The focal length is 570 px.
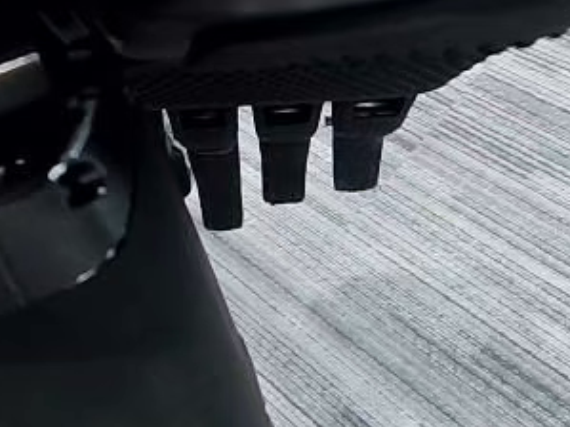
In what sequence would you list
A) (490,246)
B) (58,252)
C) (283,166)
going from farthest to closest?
(490,246)
(283,166)
(58,252)

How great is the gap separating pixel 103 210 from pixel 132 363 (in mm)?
17

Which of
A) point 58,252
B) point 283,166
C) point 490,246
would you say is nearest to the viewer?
point 58,252

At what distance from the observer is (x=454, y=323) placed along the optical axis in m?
0.580

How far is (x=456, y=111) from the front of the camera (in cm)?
68.4

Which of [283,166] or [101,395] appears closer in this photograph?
[101,395]

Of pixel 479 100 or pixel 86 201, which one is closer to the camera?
pixel 86 201

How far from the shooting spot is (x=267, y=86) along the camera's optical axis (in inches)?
2.63

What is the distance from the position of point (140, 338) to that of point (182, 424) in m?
0.013

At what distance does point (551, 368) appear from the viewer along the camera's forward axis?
55.2 centimetres

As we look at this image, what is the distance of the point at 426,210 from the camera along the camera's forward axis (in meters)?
0.636

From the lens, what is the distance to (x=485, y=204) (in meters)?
0.630

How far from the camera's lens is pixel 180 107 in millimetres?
67

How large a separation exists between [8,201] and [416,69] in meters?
0.044

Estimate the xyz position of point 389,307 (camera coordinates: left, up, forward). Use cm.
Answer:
(-10.5, -9.6, 59.5)

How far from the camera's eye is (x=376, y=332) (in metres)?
0.585

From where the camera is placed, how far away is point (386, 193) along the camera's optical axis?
25.60 inches

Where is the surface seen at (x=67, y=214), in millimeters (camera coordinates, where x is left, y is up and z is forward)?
(19, 0, 48)

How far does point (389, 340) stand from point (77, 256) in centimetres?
55.7

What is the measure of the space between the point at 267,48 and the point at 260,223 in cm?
60.2

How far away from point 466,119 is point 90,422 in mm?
669

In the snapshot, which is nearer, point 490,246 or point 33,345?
point 33,345

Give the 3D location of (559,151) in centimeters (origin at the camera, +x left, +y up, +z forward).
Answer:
(-28.1, 6.3, 64.4)
